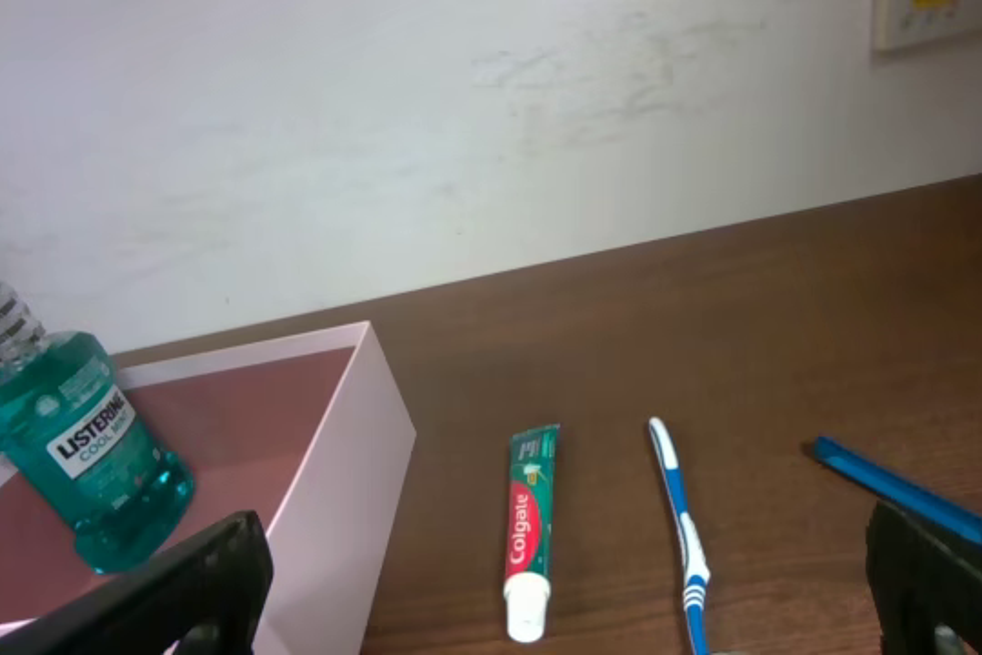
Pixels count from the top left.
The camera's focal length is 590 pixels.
jaw tips to the blue-white toothbrush forward along the tool axis - 121 mm.
wrist-cam vertical offset from the gripper's centerline to the blue-white toothbrush - 136 mm down.
jaw tips to the toothpaste tube forward along the tool axis - 224 mm.
the blue-white toothbrush horizontal side vs hand - Right.
